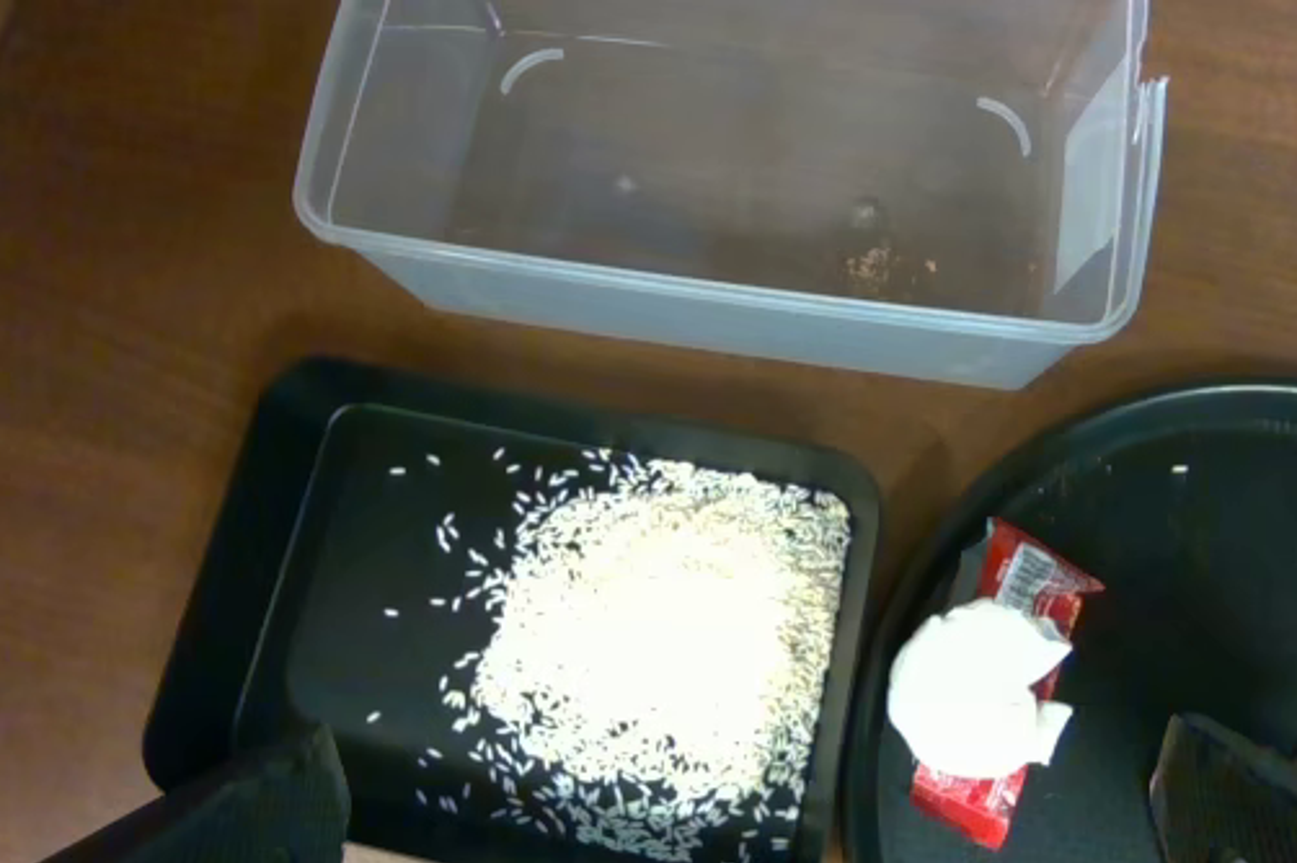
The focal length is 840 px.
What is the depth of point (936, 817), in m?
0.346
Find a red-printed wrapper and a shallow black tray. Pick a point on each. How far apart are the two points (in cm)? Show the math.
Red-printed wrapper: at (1032, 582), depth ≈ 34.8 cm
Shallow black tray: at (293, 657), depth ≈ 37.2 cm
Difference in the image plane ≈ 32.3 cm
Depth difference = 37.2 − 34.8 = 2.4 cm
Straight-line distance = √(difference in the image plane² + depth difference²) = √(32.3² + 2.4²) = 32.4 cm
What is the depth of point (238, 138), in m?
0.437
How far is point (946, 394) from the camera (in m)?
0.392
